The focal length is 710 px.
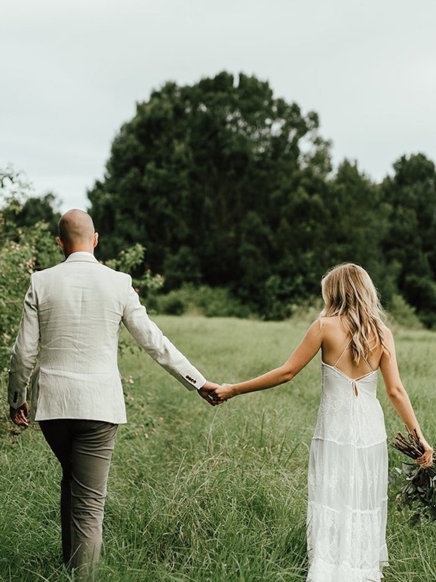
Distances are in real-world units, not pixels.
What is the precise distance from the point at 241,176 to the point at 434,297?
40.7ft

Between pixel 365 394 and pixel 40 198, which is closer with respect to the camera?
pixel 365 394

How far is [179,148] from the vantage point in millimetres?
37705

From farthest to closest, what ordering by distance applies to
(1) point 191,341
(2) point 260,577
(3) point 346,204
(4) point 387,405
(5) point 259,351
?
(3) point 346,204 → (1) point 191,341 → (5) point 259,351 → (4) point 387,405 → (2) point 260,577

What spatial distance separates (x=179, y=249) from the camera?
120 feet

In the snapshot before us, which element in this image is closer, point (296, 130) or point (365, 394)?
point (365, 394)

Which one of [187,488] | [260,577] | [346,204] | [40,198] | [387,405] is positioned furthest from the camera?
[40,198]

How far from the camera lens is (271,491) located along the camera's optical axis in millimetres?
4823

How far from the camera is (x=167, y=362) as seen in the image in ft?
13.8

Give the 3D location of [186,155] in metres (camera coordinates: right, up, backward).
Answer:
(-1.67, 7.21, -38.16)

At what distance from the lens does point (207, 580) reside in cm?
352

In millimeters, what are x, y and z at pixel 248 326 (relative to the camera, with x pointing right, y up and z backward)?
(913, -1062, -21222)

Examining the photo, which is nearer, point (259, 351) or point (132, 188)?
point (259, 351)

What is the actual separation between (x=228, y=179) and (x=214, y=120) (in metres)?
3.31

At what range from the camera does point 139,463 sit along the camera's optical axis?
238 inches

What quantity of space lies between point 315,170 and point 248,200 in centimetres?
406

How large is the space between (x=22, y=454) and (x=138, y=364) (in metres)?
7.16

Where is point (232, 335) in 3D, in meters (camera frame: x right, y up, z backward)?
(0.37, -1.12, -17.89)

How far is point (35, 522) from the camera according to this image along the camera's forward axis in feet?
14.8

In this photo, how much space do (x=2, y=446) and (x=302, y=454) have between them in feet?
8.81

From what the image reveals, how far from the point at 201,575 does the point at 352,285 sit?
1.78 metres

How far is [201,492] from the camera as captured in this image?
4735mm

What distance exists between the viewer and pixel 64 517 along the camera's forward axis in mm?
3912
